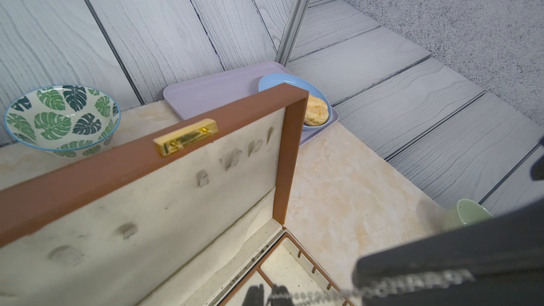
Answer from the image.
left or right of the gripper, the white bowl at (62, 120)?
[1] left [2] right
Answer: 1
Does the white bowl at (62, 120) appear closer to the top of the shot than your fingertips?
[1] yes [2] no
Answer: 1
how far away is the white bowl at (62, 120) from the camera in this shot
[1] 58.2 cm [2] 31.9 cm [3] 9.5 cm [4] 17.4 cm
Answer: 2
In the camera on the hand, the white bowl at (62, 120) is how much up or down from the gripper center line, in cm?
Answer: up 0.6 cm
